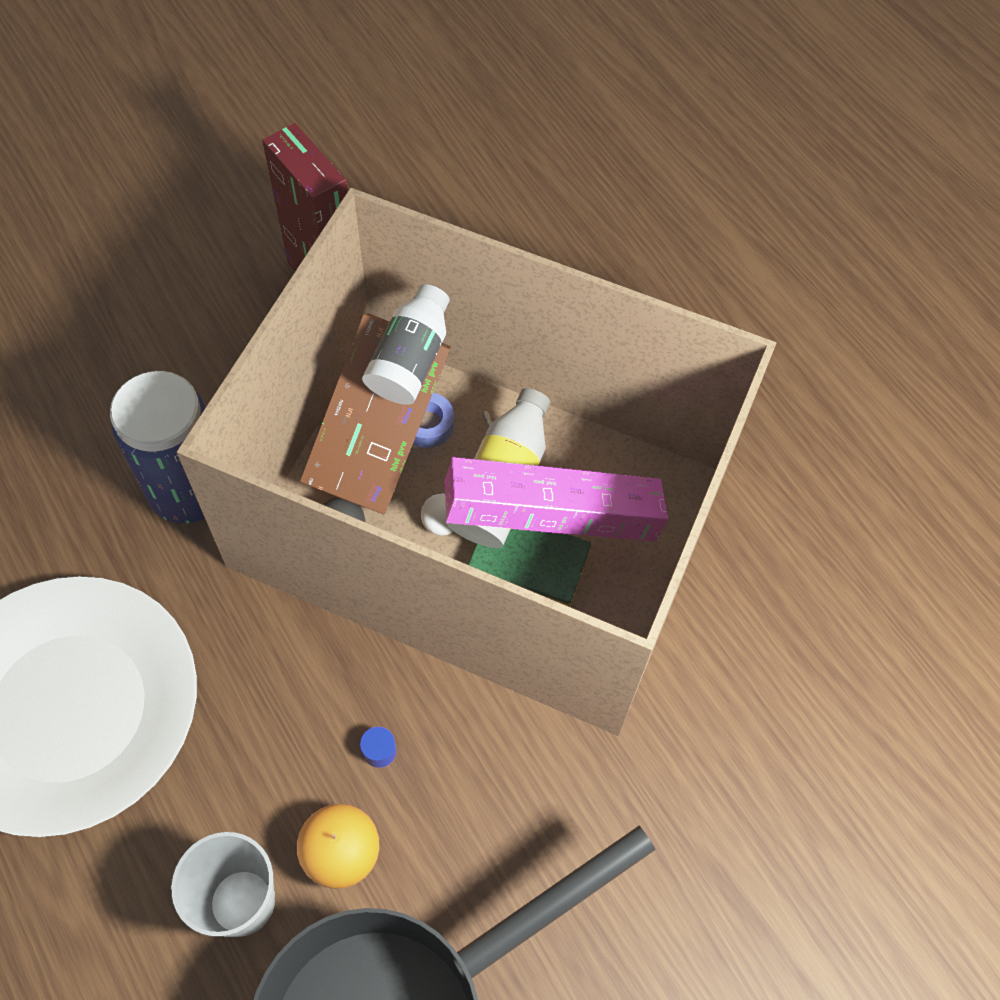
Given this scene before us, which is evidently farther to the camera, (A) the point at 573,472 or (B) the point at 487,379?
(B) the point at 487,379

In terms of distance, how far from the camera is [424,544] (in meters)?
1.15

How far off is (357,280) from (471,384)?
16.3 cm

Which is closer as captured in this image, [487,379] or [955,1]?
[487,379]

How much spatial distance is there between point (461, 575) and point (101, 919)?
424 millimetres

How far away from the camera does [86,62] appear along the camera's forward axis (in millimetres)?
1440

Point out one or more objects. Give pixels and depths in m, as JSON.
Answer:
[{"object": "cup", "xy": [224, 886], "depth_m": 1.002}, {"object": "box", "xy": [367, 429], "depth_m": 1.111}]

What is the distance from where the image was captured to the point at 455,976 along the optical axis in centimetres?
97.4

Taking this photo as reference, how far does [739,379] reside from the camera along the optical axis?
1.06 metres

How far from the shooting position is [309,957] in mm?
969

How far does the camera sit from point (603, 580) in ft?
3.74

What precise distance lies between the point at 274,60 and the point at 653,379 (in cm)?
67.8

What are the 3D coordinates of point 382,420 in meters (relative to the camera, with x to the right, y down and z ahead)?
(-0.109, -0.074, 1.110)

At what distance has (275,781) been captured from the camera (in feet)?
3.44

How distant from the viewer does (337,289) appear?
44.12 inches

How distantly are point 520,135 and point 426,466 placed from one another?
1.497ft

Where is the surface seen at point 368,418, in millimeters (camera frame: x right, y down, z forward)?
(-122, -75, 1110)

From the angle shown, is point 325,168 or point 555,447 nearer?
point 325,168
